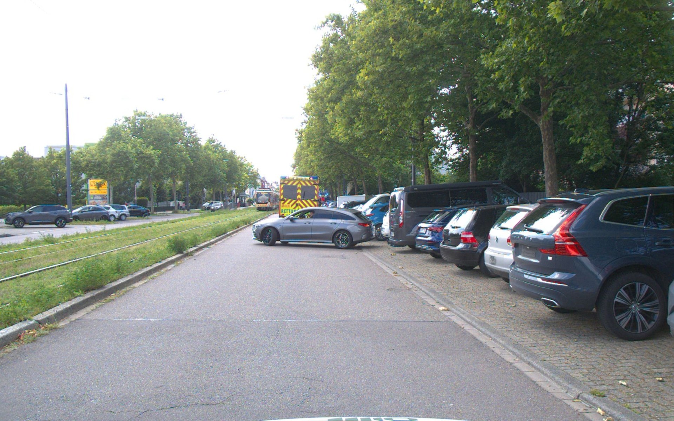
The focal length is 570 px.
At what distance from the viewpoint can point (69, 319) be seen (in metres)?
7.52

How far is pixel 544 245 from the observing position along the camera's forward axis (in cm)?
676

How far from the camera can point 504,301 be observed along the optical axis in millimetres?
8983

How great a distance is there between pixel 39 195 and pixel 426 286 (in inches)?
2100

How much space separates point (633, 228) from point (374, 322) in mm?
3289

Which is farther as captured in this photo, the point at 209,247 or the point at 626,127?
the point at 626,127

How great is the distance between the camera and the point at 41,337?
6298 mm

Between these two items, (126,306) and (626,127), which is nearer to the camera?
(126,306)

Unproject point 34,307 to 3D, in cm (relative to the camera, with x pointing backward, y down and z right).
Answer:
(-729, 123, -396)

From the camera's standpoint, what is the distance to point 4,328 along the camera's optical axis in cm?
645

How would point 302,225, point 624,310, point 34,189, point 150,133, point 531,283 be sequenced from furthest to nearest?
point 150,133
point 34,189
point 302,225
point 531,283
point 624,310

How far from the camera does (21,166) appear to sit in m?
54.7

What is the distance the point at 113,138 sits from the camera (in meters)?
58.6

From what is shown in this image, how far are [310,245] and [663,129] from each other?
16672 millimetres

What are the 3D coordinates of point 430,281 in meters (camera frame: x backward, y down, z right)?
(-11.21, 1.40, 1.74)

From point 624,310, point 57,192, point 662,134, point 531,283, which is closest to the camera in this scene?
point 624,310

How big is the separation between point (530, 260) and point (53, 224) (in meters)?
40.7

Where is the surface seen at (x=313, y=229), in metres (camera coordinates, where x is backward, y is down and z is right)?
(-20.59, 0.79, -1.05)

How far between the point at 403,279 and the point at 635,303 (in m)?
6.21

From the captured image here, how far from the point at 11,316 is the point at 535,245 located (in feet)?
21.0

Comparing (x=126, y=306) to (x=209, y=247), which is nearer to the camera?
(x=126, y=306)

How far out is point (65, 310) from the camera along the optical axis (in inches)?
299

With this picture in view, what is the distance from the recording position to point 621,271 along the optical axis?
6.64 metres
